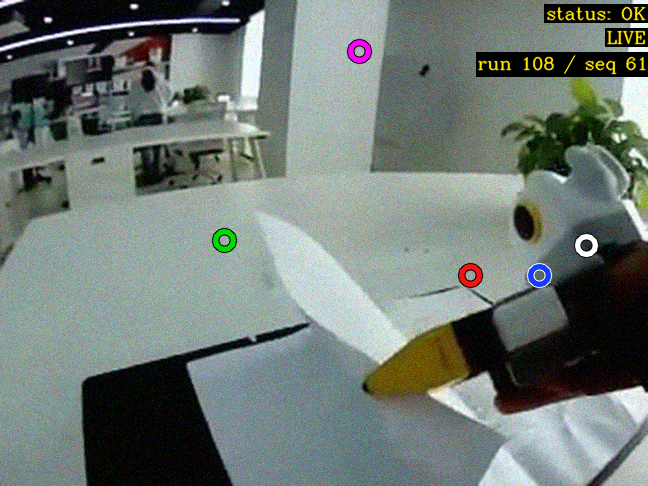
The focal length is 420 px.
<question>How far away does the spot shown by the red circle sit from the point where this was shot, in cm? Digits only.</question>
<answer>59.1</answer>
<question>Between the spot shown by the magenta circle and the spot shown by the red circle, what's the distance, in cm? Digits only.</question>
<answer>268.7</answer>
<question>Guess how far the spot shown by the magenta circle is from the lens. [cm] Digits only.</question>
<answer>283.7</answer>
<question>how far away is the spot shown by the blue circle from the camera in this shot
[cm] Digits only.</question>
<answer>22.3</answer>
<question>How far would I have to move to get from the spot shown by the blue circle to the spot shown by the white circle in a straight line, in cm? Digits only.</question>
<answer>4.0</answer>
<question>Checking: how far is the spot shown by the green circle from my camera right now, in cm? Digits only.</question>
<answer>69.4</answer>
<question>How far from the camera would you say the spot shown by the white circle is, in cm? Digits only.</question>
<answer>18.9</answer>
